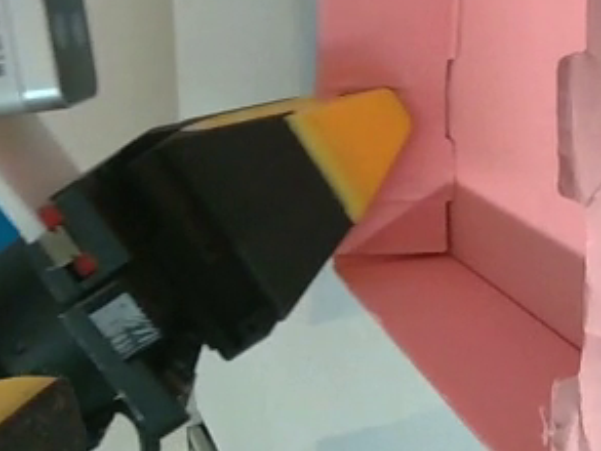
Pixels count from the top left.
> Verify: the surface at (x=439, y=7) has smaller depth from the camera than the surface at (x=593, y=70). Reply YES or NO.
NO.
